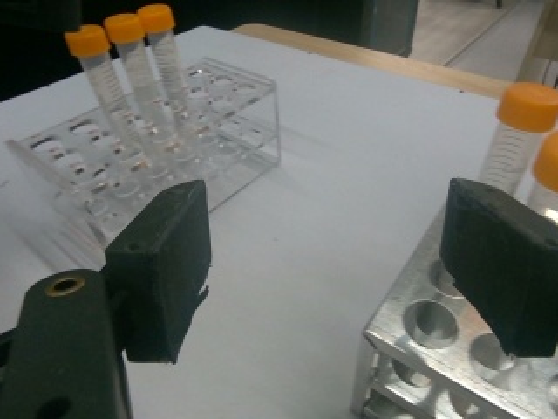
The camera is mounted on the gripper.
Is pixel (x=14, y=100) nearer to the camera than the metal rack at pixel (x=428, y=348), or the other way round?
A. pixel (x=14, y=100)
B. the metal rack at pixel (x=428, y=348)
B
is pixel (x=379, y=285) more distant from the lens than pixel (x=496, y=351)
A. Yes
B. No
A
How far is pixel (x=128, y=273) from me, looking through this camera?
A. 71mm
B. 248mm
C. 464mm
D. 133mm
A
Out of pixel (x=286, y=299) and pixel (x=473, y=68), which is closer in?
A. pixel (x=473, y=68)
B. pixel (x=286, y=299)
B
How far does pixel (x=267, y=245) lie from the point of view of this shot?
A. 256mm
B. 417mm
C. 157mm
D. 96mm
A
